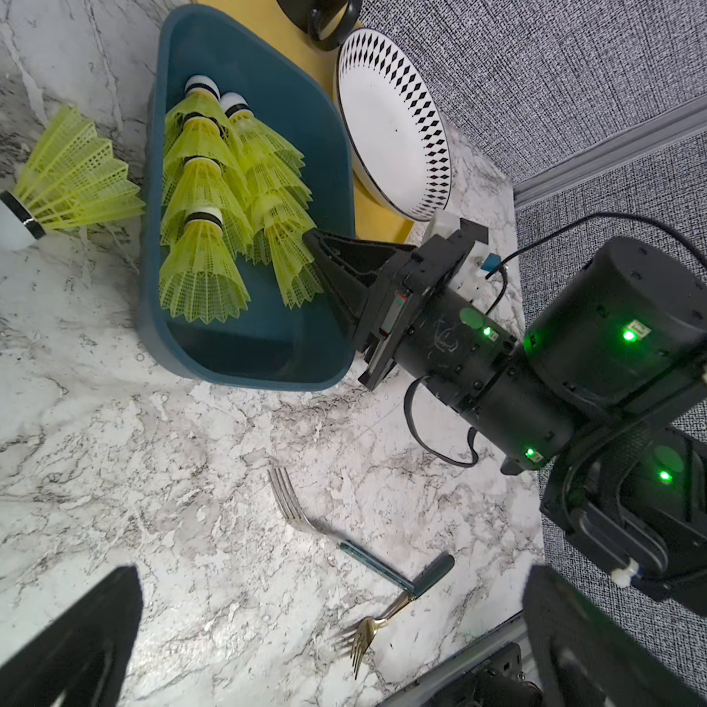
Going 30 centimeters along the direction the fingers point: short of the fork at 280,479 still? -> no
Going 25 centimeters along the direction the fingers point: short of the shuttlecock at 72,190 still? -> no
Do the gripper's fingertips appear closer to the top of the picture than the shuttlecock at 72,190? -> no
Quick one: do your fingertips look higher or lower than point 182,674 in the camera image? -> higher
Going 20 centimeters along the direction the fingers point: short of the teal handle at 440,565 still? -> yes
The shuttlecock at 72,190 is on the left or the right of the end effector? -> left
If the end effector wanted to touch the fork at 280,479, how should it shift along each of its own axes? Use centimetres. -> 3.5 centimeters to the left; 13.6 centimeters down; 18.2 centimeters forward
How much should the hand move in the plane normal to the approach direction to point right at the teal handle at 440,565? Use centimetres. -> 13.3 centimeters to the right; 31.1 centimeters down
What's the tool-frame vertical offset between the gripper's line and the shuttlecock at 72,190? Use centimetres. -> 6.8 centimeters up
